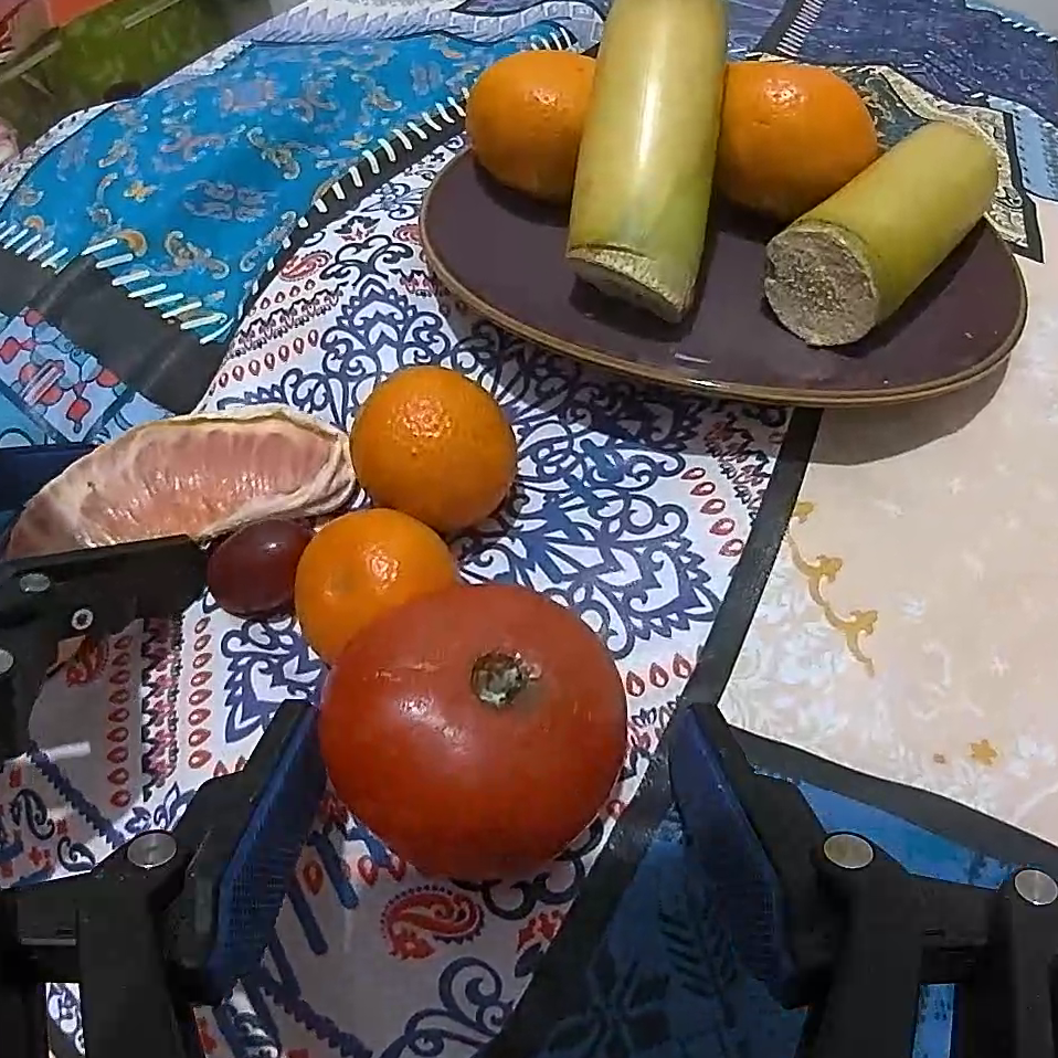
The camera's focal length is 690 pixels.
After a 180-degree roll of the camera about its lens axis, is the red tomato at (474,713) pictured to the right or left of the dark grape at (253,563)?
[A] right
[B] left
B
In a horizontally flipped copy of this photo, is the red tomato at (474,713) to the left or right of the dark grape at (253,563)?
[A] right
[B] left
B
Applying a synthetic depth-of-field filter focused right near the lens, which would lose less detail, the red tomato at (474,713) or the dark grape at (253,563)?
[A] the red tomato
[B] the dark grape
A
